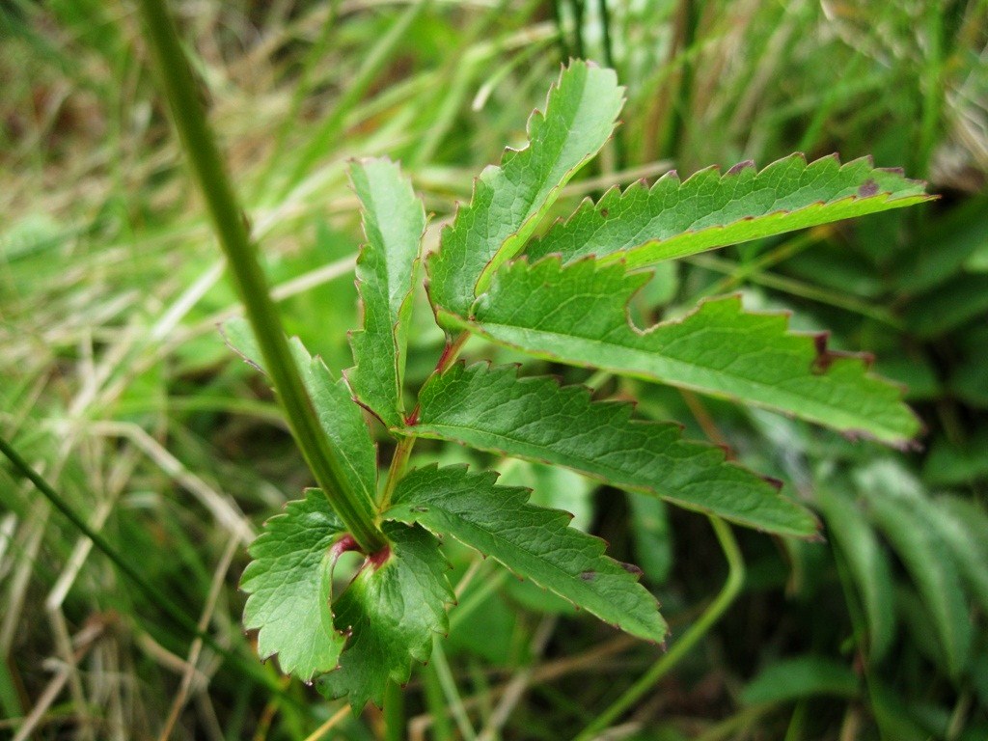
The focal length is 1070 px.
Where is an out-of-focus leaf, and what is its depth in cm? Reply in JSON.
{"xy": [800, 681], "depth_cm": 17.2}
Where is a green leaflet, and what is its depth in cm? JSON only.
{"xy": [687, 347], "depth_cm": 8.8}
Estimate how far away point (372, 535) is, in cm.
9.7
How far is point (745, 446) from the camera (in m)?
0.185
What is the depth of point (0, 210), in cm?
24.4
